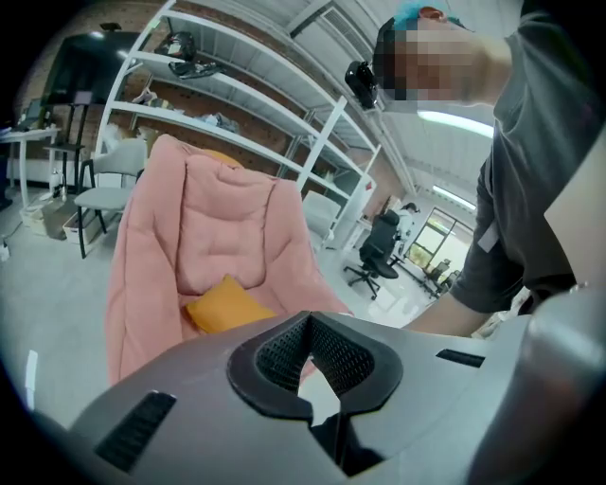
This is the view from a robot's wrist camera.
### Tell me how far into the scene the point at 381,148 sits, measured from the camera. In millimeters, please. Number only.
2833

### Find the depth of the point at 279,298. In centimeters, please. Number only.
53.3

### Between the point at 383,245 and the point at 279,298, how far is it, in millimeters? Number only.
1978

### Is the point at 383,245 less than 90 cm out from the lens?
no

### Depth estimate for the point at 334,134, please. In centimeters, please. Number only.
203.1

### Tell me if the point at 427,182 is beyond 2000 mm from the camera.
yes

